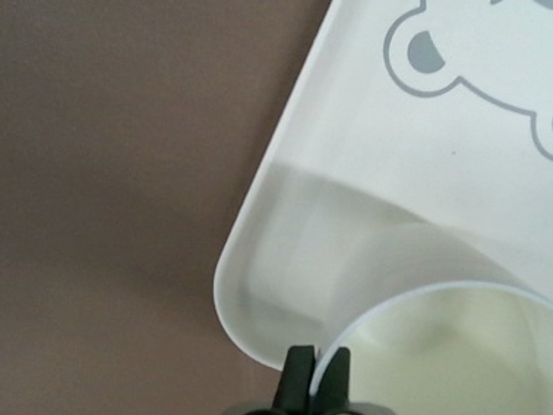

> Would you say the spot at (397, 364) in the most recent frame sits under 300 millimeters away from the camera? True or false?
True.
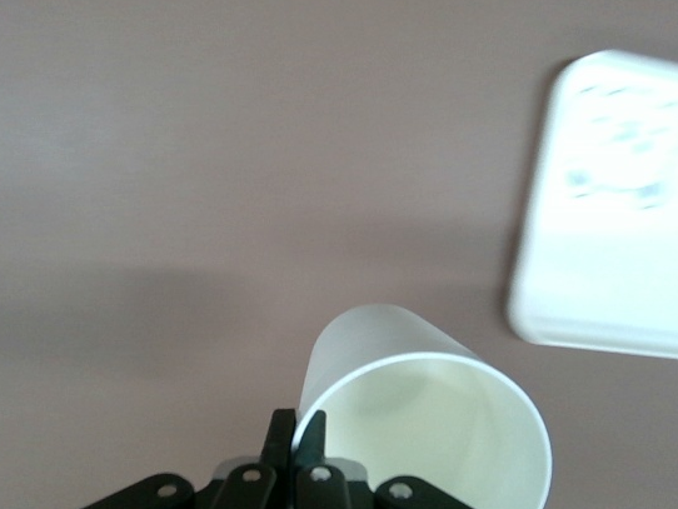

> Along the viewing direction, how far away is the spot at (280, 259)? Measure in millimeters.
356 millimeters.
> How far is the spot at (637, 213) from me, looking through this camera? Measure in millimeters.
392 millimeters.
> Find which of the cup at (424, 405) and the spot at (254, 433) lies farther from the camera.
The spot at (254, 433).
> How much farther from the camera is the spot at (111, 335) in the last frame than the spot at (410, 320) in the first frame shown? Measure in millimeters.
127 millimeters.
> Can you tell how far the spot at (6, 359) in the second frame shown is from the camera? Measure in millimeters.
335 millimeters.
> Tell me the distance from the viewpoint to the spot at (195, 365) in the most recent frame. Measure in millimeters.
356 millimeters.
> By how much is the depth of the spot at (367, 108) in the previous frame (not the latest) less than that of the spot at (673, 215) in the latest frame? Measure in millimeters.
192 millimeters.
